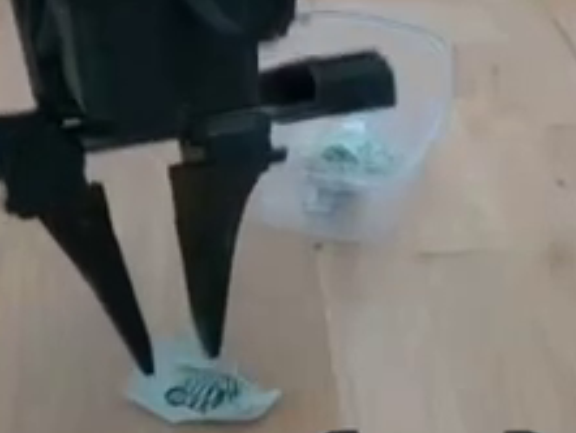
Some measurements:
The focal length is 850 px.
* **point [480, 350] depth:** 340 millimetres
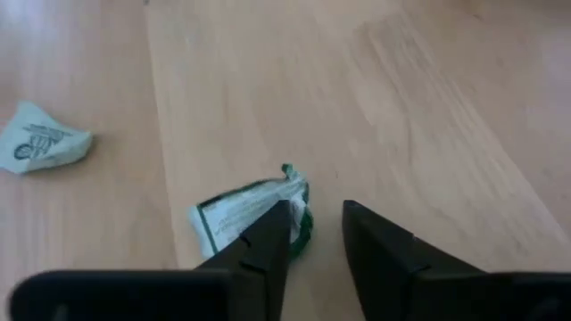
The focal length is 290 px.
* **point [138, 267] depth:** 112 millimetres
